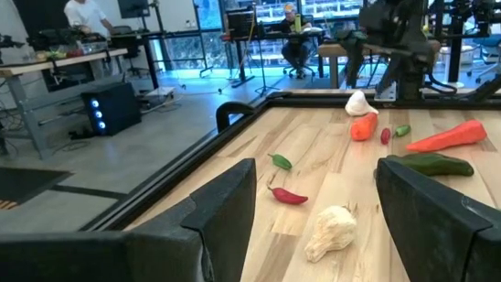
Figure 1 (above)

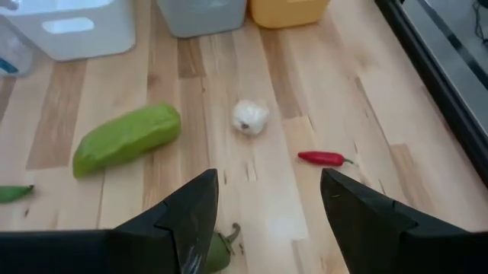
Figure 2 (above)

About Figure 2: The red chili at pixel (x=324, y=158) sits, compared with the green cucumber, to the right in the photo.
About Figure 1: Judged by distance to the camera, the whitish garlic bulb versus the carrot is closer.
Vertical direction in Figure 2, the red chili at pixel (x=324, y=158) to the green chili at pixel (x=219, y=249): down.
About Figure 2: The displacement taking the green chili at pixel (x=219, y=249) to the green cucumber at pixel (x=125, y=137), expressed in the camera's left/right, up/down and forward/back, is 10.4 centimetres left, 10.3 centimetres up and 3.6 centimetres forward.
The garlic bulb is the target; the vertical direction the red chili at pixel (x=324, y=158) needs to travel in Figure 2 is up.
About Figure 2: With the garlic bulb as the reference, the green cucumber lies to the left in the picture.
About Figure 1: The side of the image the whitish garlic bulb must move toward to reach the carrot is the right.
